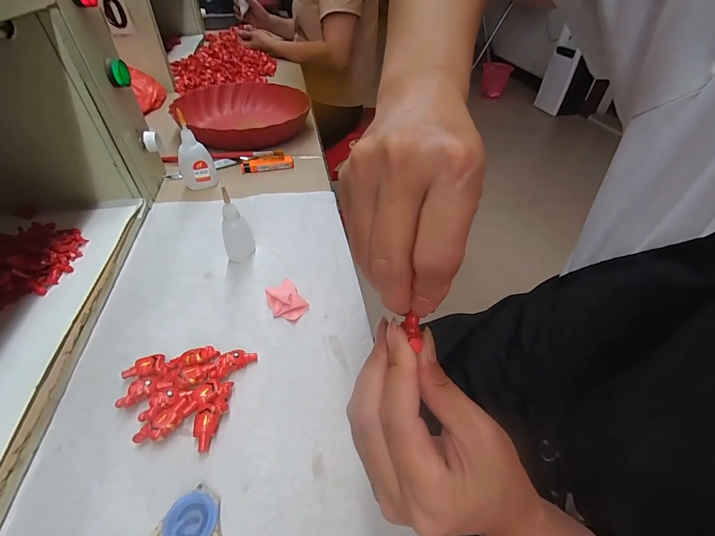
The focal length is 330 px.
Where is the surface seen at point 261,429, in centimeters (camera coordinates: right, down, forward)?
(-7.1, 12.0, 24.6)

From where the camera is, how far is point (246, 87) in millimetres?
670

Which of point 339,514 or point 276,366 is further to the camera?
point 276,366

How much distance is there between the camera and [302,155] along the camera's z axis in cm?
56.5

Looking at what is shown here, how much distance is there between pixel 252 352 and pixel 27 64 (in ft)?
1.121

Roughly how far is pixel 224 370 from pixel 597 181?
237.3cm

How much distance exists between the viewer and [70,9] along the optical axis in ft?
1.052

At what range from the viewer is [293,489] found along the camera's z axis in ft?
0.724

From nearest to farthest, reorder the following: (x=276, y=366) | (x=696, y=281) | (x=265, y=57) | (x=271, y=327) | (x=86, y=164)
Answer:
(x=696, y=281)
(x=276, y=366)
(x=271, y=327)
(x=86, y=164)
(x=265, y=57)

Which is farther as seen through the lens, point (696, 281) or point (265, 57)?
point (265, 57)

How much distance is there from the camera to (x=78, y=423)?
25.0cm

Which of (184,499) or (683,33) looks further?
(184,499)

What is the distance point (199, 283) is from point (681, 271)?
1.235ft

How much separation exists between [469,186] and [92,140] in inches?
17.10

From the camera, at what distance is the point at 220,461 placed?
0.232 meters

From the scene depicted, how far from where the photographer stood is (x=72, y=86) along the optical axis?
0.330m

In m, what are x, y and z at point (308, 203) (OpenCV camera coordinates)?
(-0.068, -0.089, 0.461)

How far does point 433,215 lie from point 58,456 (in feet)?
0.997

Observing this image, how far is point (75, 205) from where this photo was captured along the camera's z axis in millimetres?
408

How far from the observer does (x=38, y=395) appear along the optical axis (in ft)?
0.792

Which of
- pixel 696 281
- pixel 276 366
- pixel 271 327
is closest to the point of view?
pixel 696 281

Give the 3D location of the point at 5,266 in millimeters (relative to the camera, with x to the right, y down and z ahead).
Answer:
(-318, -1, 300)

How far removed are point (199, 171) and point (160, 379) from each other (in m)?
0.309
